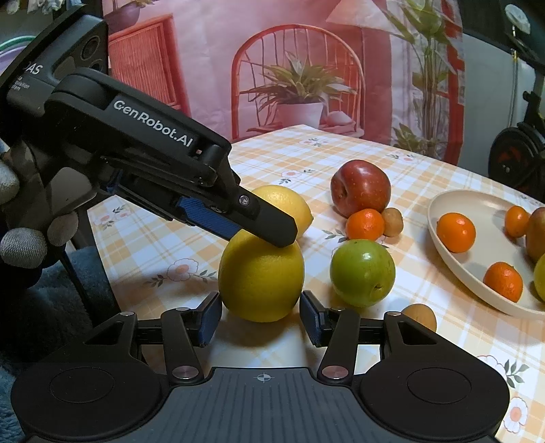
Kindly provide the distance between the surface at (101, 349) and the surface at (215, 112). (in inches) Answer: 28.1
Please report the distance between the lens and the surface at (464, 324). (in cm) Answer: 13.3
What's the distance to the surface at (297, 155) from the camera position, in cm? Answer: 43.6
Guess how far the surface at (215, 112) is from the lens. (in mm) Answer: 653
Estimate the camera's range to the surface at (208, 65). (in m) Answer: 0.566
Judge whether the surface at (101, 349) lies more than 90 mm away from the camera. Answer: no
